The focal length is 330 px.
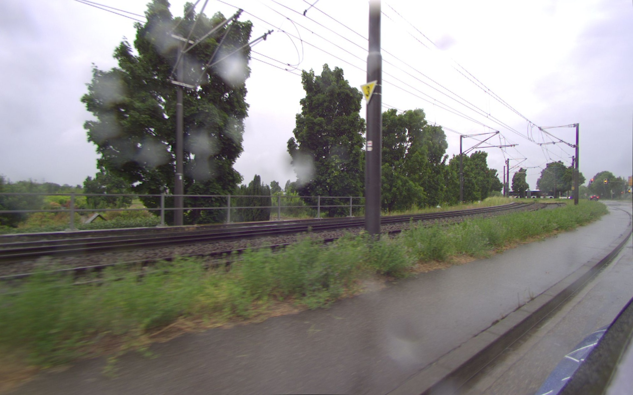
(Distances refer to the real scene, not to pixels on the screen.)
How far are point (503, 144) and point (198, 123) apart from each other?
28.8 metres

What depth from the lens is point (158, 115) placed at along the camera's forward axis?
1380cm

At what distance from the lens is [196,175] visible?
1443cm

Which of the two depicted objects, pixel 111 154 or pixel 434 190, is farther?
pixel 434 190

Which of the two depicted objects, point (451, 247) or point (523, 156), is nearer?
point (451, 247)

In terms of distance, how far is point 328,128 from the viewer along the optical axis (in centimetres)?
2044

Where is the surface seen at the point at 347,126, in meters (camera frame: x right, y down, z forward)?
(2.20, -3.98, 20.23)

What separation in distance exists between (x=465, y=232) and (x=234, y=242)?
18.6 ft

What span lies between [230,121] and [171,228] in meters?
5.34

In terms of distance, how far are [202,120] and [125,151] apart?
3.37 metres

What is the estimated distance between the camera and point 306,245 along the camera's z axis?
8772 millimetres

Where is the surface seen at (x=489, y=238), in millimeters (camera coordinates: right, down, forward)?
(4105, 995, 7587)

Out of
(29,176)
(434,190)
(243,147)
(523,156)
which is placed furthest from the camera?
(523,156)

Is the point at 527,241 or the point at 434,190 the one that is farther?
the point at 434,190

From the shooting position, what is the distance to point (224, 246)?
8.14 metres

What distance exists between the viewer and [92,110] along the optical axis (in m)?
12.6

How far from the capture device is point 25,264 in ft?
19.1

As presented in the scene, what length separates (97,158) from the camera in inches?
545

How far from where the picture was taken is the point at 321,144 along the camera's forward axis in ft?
71.0

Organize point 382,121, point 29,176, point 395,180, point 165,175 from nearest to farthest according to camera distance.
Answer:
point 382,121
point 165,175
point 29,176
point 395,180

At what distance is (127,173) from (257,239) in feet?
25.6

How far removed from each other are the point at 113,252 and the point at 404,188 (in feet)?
75.0

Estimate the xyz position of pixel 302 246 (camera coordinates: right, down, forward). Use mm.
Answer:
(-259, 1348, 8733)
